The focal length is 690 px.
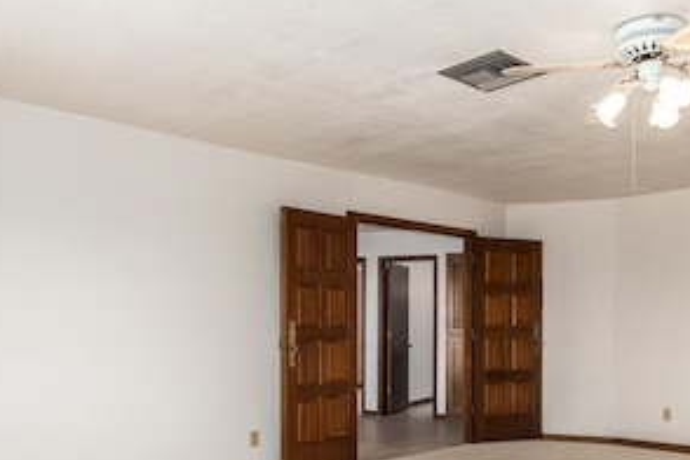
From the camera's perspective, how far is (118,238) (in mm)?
4788

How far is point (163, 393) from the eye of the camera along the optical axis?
4869 mm

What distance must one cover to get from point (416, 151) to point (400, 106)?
1.09m

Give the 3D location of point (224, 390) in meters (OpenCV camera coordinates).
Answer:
(-0.88, 1.21, 5.16)

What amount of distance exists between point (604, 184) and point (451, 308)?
304 centimetres

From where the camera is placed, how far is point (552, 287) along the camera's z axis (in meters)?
7.07

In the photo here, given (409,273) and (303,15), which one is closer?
(303,15)

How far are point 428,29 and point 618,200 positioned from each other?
14.8ft

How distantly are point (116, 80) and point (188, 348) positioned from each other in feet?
6.35

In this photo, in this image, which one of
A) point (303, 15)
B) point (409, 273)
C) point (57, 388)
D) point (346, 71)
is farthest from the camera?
point (409, 273)

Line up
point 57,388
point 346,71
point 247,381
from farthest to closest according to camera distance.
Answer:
point 247,381, point 57,388, point 346,71

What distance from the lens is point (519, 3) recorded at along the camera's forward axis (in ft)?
9.18

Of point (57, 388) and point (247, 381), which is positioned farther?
point (247, 381)

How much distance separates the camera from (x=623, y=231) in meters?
6.73

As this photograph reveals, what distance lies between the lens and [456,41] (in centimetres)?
318

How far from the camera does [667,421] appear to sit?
6131mm

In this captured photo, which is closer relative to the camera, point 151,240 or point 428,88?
point 428,88

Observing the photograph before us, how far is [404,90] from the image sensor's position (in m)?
3.86

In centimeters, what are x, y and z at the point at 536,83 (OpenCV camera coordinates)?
(101, -75, 362)

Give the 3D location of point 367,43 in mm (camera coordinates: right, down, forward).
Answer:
(123, -828, 3273)

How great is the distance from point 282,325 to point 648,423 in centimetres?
375

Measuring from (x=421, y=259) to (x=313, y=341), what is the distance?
366 centimetres

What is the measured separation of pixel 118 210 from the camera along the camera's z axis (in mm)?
4813
